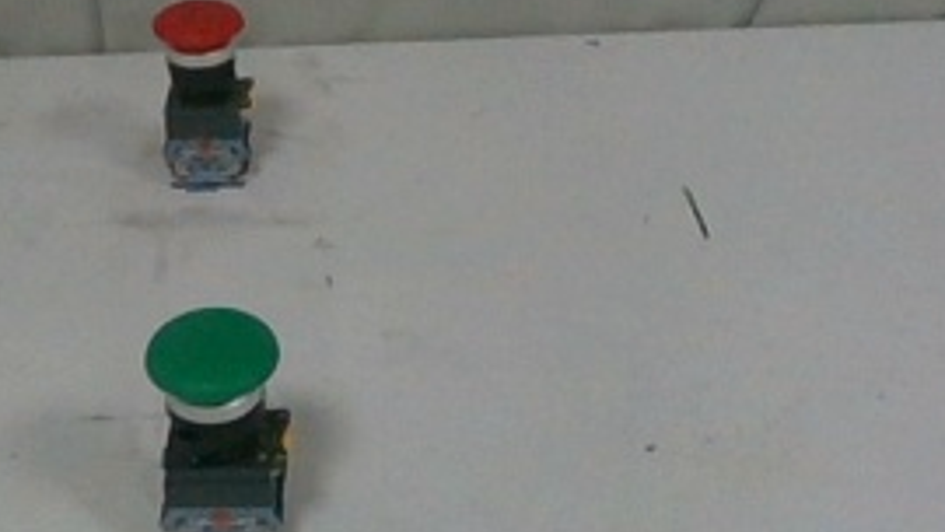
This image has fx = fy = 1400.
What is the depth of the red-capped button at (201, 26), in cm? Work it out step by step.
True size ≈ 3.7 cm
Opposite edges: (152, 26), (243, 26)
Size in the image = 243 − 152 = 91 px
Depth = focal length × true size / size in the image = 1400 × 3.7 / 91 = 56.9 cm
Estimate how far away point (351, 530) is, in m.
0.436
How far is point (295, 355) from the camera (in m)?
0.509
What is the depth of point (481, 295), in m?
0.535
